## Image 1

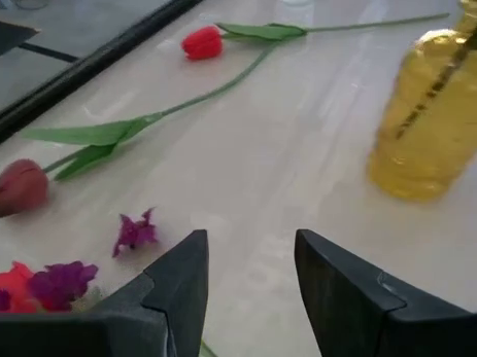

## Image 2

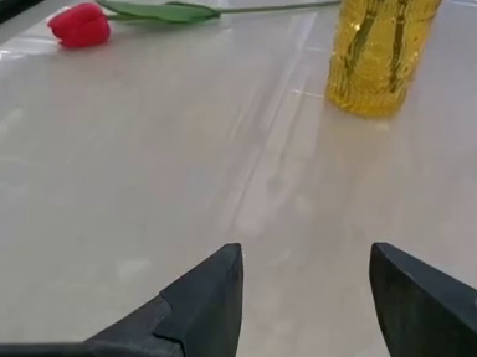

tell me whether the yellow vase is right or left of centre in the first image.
right

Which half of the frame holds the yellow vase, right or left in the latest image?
right

